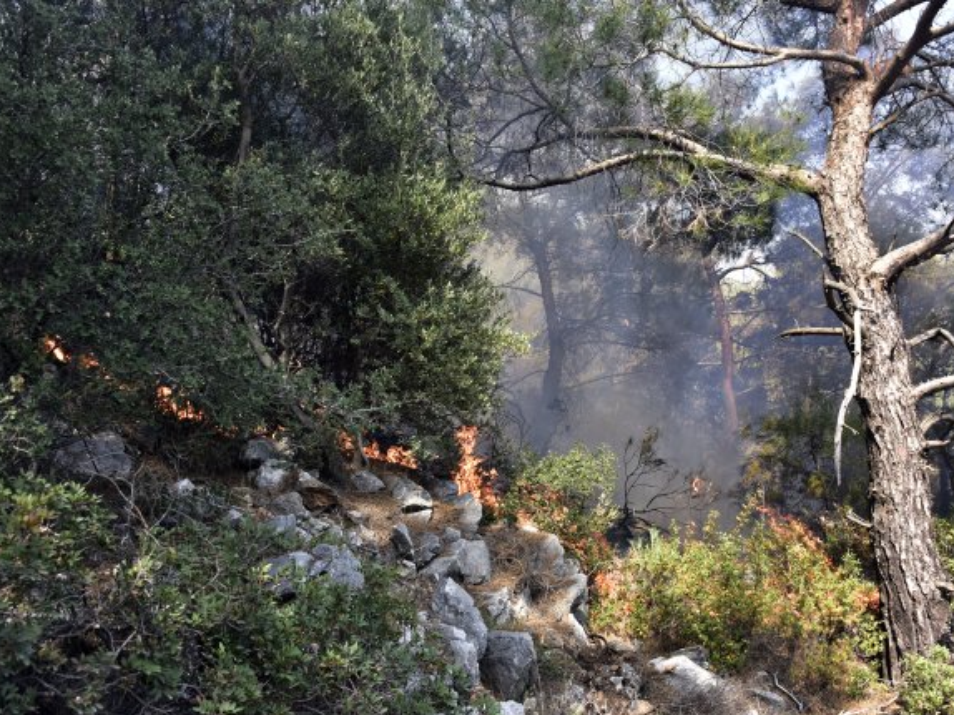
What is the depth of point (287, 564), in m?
4.207
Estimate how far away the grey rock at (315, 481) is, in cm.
596.9
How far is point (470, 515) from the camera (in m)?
6.988
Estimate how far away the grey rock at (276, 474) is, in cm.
580.9
